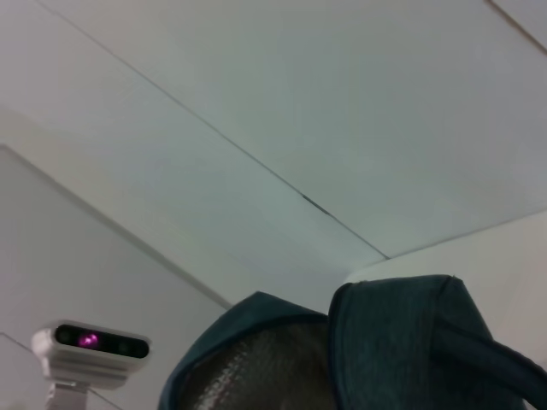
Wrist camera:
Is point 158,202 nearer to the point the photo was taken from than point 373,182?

No

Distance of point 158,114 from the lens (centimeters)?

About 66.2 centimetres

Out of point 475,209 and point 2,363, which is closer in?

Point 475,209

